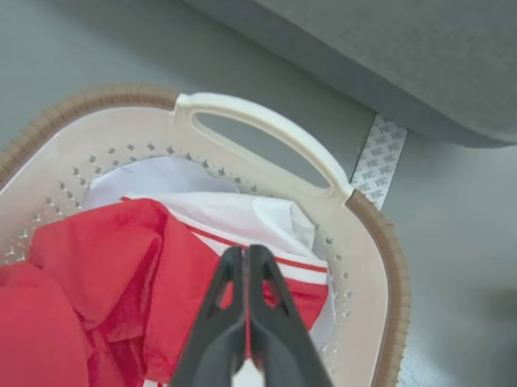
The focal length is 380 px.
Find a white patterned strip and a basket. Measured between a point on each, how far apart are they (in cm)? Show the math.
White patterned strip: at (379, 161), depth ≈ 40.9 cm
Basket: at (253, 110), depth ≈ 20.3 cm
Offset across the image ≈ 14.3 cm
Depth offset = 40.9 - 20.3 = 20.6 cm
Straight-line distance = √(offset across the image² + depth offset²) = √(14.3² + 20.6²) = 25.1 cm
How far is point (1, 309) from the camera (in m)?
0.163
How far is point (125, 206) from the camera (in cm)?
22.6
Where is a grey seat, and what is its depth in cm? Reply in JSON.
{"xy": [443, 20], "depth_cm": 24.0}
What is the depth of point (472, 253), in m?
0.410
